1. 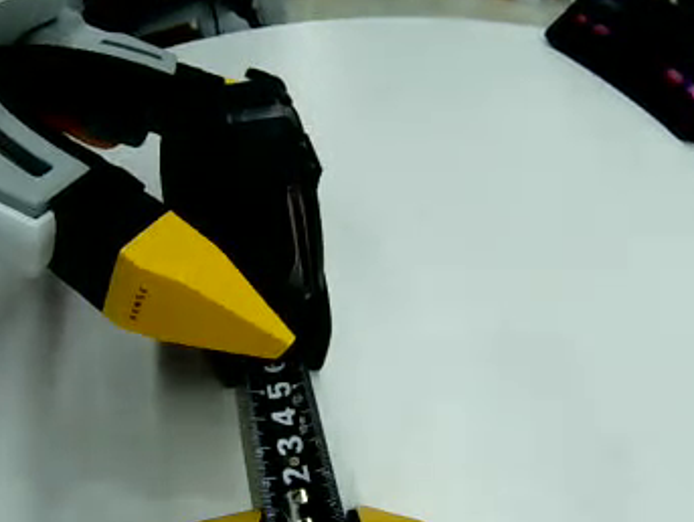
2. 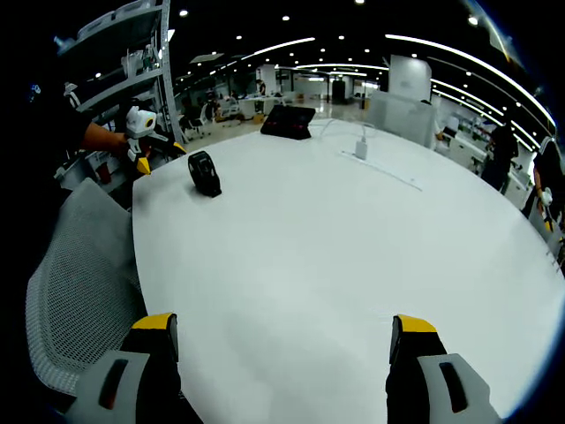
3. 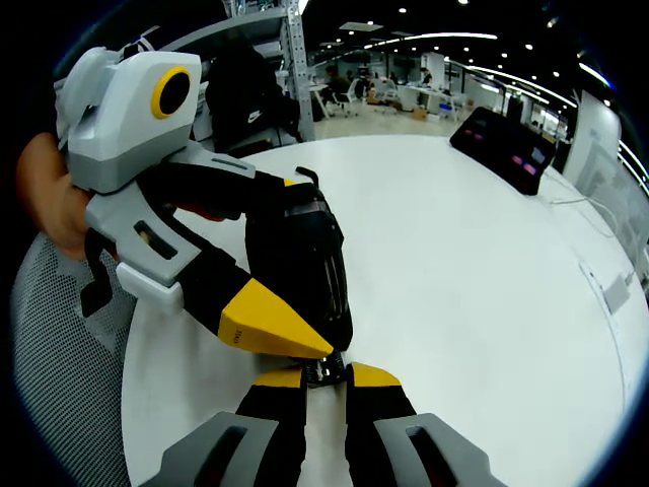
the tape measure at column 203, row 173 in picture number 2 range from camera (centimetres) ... 35.4
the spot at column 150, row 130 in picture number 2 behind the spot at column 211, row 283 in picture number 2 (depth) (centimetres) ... 12.2
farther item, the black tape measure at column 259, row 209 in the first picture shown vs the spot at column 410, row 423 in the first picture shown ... spot at column 410, row 423 in the first picture shown
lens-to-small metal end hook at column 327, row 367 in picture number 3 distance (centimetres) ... 11.5
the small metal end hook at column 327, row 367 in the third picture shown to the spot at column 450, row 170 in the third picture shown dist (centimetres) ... 36.2
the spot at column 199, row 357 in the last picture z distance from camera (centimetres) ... 14.0
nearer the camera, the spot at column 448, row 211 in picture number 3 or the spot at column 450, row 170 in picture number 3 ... spot at column 448, row 211 in picture number 3
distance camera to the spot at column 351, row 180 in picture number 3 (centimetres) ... 29.9
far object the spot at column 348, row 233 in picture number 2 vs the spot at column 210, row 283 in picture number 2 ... spot at column 348, row 233 in picture number 2
